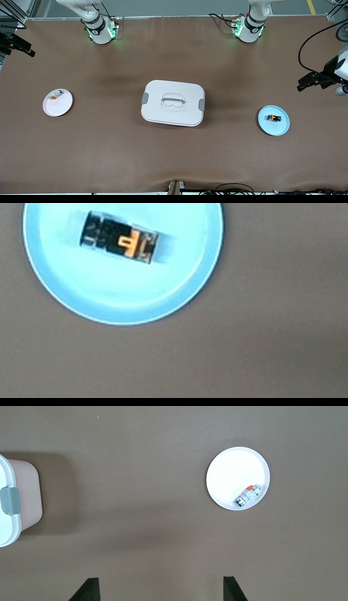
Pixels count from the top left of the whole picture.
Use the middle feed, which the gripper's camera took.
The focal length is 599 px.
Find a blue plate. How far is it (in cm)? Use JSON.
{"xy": [57, 277], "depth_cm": 57.1}
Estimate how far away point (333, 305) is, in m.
0.579
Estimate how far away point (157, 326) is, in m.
0.582
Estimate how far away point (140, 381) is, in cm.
58.6
